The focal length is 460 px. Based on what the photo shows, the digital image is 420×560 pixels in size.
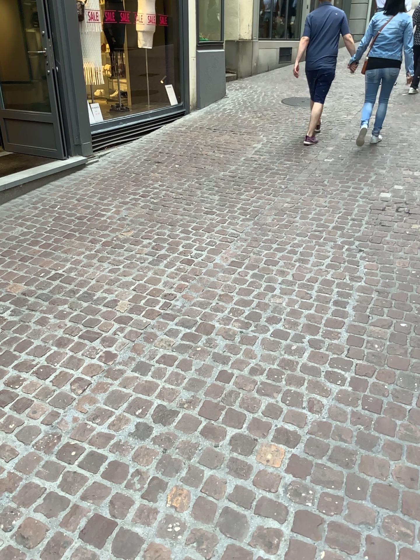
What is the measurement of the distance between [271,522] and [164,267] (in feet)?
6.29

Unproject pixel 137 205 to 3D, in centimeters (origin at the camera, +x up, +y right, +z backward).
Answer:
(61, -64, -416)

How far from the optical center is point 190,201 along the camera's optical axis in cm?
424

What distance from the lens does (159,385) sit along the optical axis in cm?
221

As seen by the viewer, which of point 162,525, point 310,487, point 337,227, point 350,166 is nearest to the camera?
point 162,525

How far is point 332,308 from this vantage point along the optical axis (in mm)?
2703

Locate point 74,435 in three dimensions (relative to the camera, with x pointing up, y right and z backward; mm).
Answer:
(-680, -568, -1958)

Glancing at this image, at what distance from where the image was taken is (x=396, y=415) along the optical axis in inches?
78.0

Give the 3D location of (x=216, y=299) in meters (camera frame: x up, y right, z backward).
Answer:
(-0.16, 0.05, -2.83)

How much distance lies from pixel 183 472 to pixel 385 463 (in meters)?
0.77

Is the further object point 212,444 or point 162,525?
point 212,444

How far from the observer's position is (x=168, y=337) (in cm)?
254

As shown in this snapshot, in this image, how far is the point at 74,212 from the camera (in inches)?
160

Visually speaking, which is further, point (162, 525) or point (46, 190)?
point (46, 190)

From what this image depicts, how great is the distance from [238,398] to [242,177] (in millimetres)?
3087

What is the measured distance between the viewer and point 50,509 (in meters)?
1.66

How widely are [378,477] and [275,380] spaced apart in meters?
0.62

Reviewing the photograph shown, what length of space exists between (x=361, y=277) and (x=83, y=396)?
6.08ft

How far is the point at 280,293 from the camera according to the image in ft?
9.42

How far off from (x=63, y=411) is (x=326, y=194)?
312 cm

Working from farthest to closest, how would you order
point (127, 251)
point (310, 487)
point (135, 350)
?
point (127, 251) → point (135, 350) → point (310, 487)

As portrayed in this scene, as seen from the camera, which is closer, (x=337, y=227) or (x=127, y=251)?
(x=127, y=251)

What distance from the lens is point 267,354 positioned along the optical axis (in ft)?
7.79
